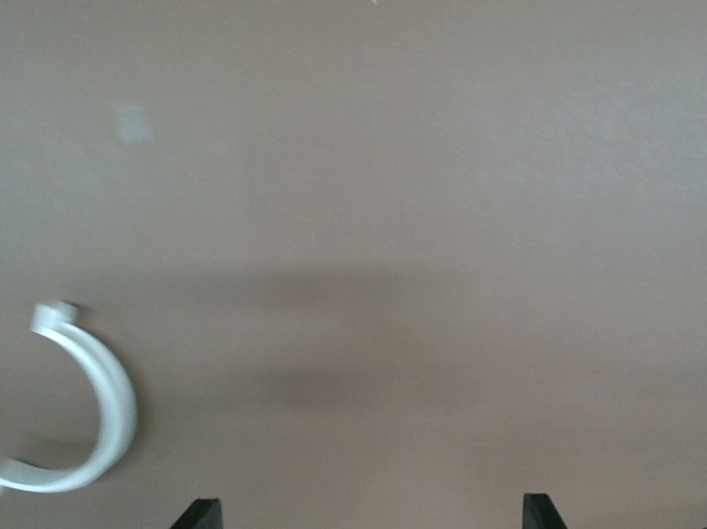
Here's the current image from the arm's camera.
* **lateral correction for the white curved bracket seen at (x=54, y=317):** Left 28.5 centimeters.
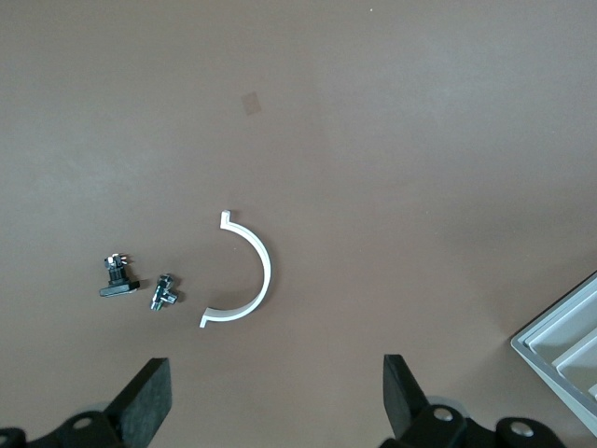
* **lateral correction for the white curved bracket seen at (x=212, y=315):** Left 13.2 centimeters.
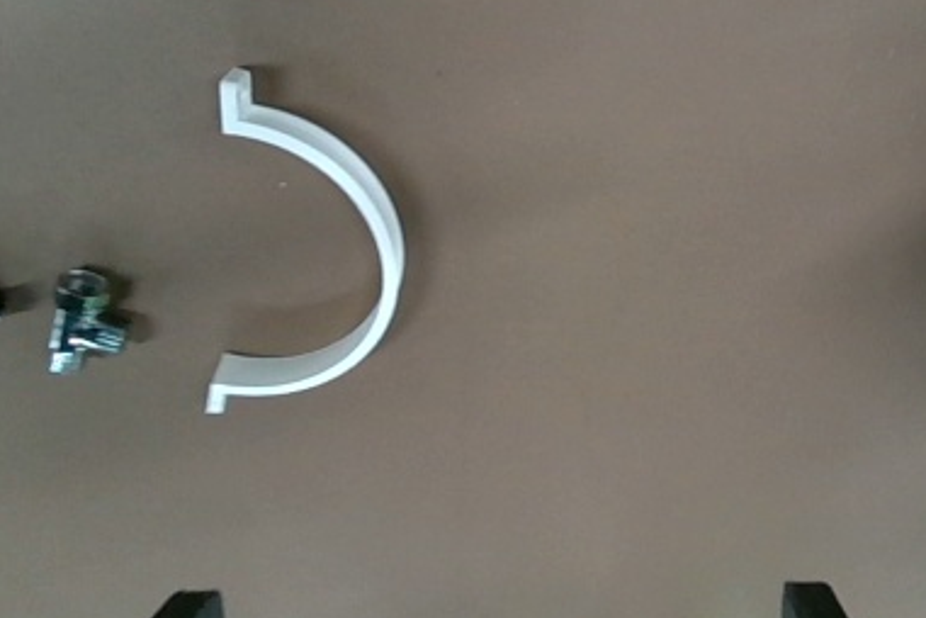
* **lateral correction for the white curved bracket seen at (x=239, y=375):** Left 16.7 centimeters.
